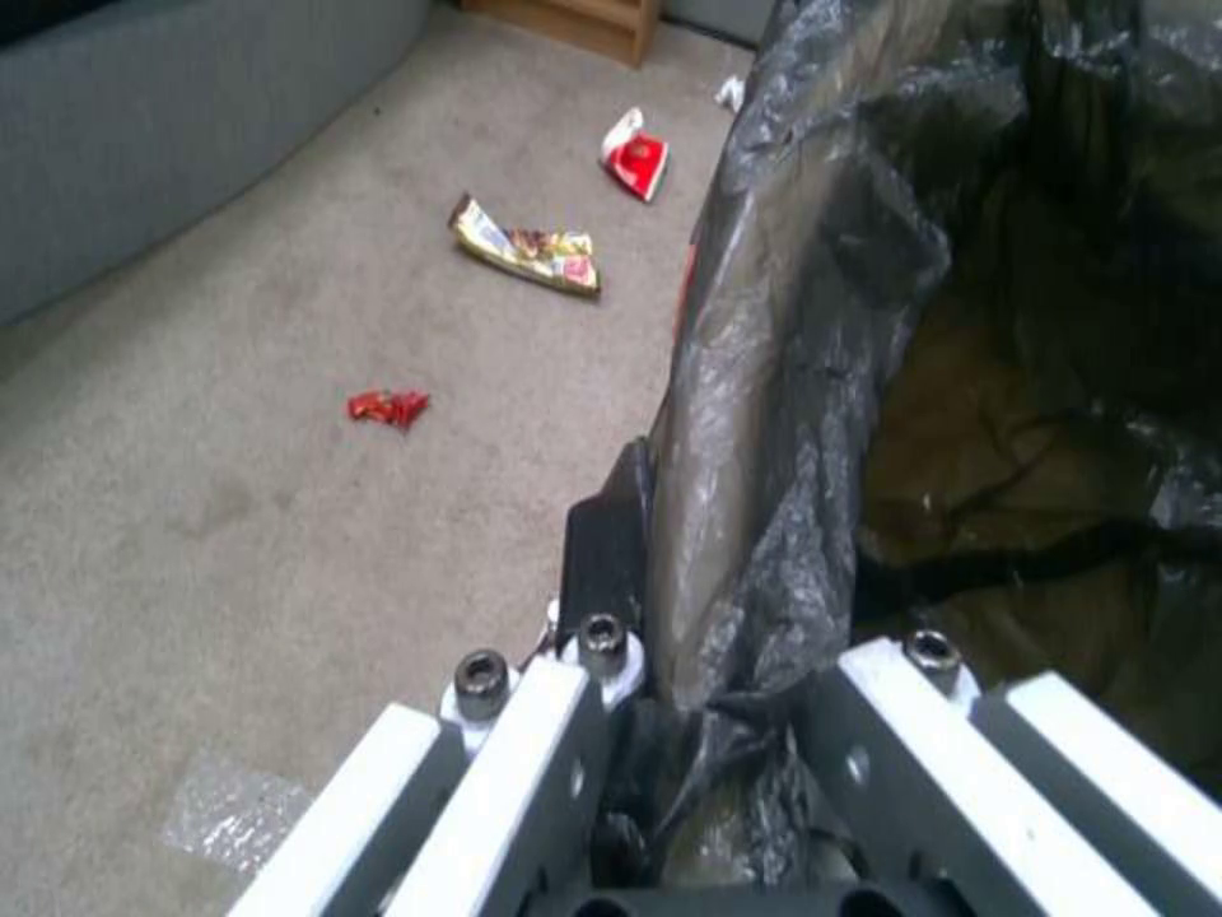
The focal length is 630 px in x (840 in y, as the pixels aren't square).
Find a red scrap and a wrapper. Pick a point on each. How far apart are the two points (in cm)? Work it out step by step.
Red scrap: at (388, 406), depth ≈ 61.5 cm
Wrapper: at (525, 247), depth ≈ 79.9 cm
Offset across the image ≈ 20.0 cm
Depth offset = 79.9 − 61.5 = 18.4 cm
Straight-line distance = √(offset across the image² + depth offset²) = √(20.0² + 18.4²) = 27.2 cm
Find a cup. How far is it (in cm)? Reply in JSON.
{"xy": [637, 156], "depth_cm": 98.8}
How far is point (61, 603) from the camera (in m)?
0.428
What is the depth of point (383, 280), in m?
0.722
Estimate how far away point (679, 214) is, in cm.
94.4
